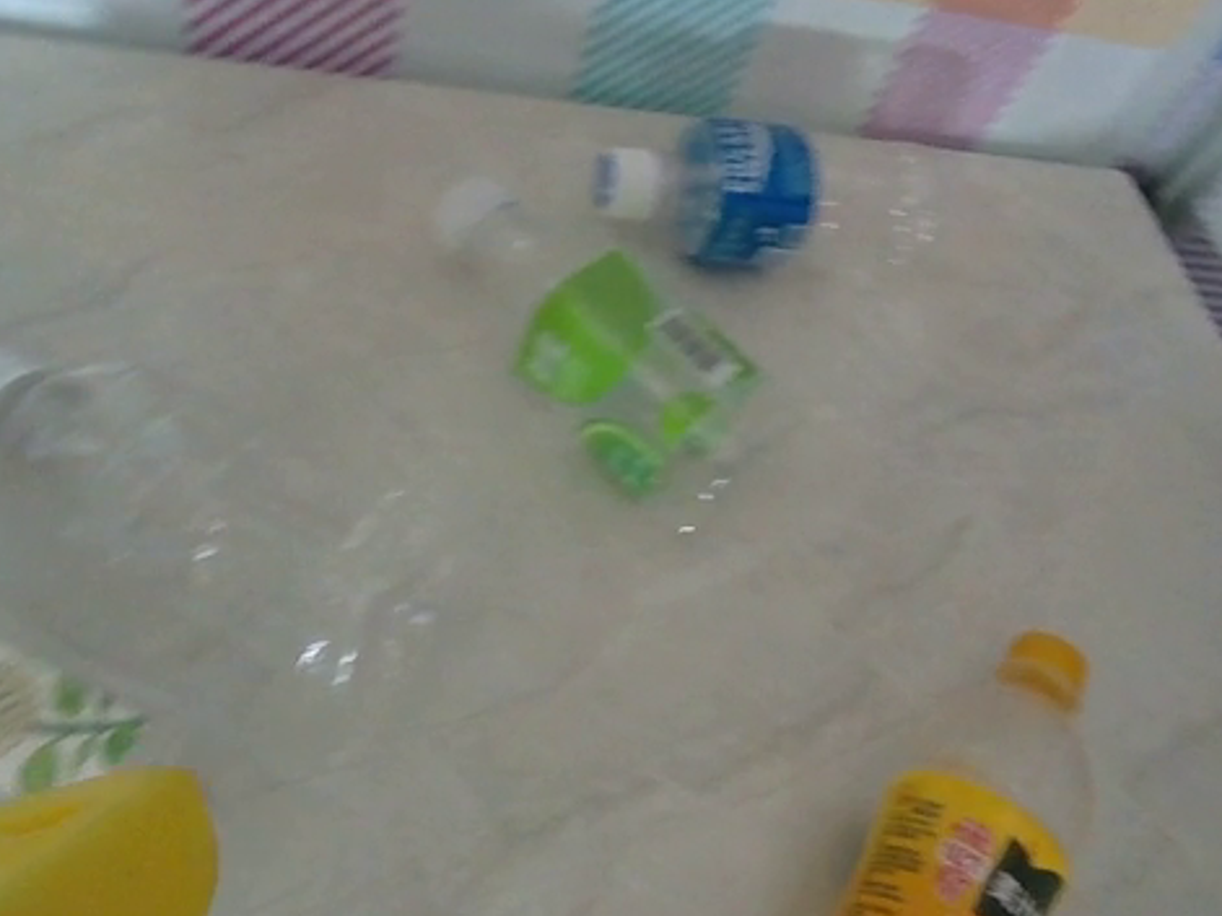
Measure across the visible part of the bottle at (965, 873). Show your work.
Real span ≈ 5.5 cm
Endpoints: (873, 828), (1045, 913)
Span in pixels = √((1045 − 873)² + (913 − 828)²) = 192 px
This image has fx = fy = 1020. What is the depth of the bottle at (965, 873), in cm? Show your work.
Depth = focal length × real span ÷ span in pixels = 1020 × 5.5 ÷ 192 = 29.2 cm
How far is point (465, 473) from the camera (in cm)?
37.7
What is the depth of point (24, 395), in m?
0.307
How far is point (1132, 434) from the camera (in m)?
0.528
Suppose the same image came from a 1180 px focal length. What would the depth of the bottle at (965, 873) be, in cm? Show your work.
Depth = focal length × real span ÷ span in pixels = 1180 × 5.5 ÷ 192 = 33.8 cm
